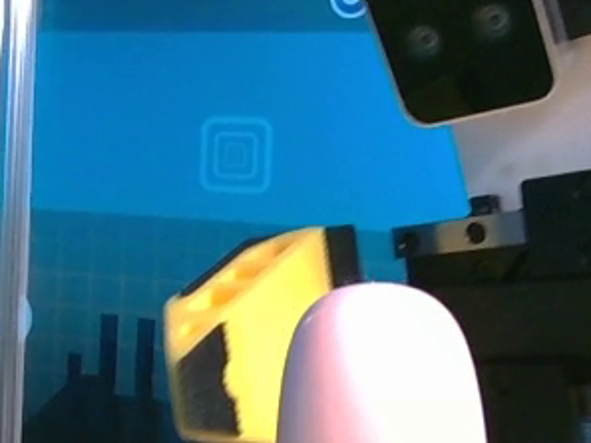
Along the optical axis, the point at x=389, y=193 lies beyond the point at x=514, y=360 by 0.549 m.
Along the optical axis, the point at x=86, y=173 lies beyond the point at x=568, y=68 by 0.664 m.
Along the optical axis, the point at x=227, y=8 lies beyond the point at x=484, y=74 by 0.607 m.
The camera depth at the point at x=414, y=116 is 0.197 m.
